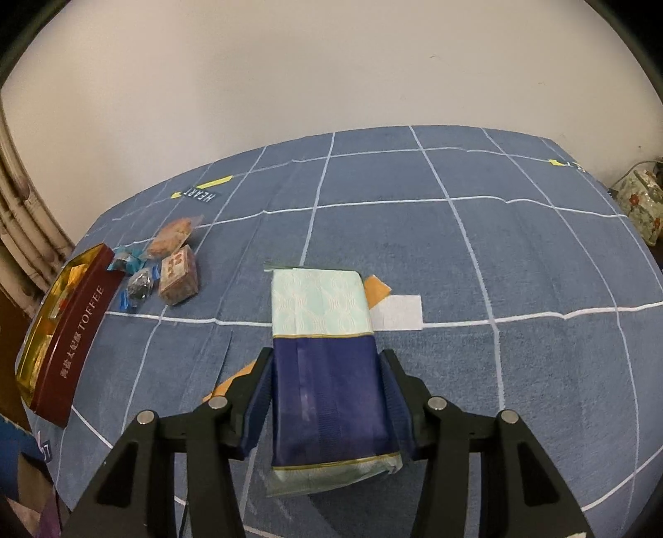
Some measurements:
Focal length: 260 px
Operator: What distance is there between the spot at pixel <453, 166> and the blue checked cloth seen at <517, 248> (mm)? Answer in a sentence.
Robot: It comes to 138 millimetres.
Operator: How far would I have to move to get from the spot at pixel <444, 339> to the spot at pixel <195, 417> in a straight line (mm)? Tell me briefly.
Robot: approx 123 millimetres
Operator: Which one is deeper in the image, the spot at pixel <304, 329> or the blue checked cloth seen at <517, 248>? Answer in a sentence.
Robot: The blue checked cloth seen at <517, 248> is the more distant one.
